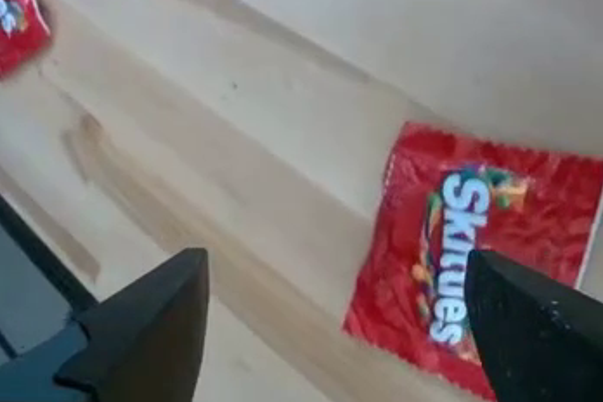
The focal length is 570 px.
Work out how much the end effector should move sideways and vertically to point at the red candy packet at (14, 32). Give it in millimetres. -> left: 167; up: 26
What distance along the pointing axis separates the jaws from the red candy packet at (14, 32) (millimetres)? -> 221
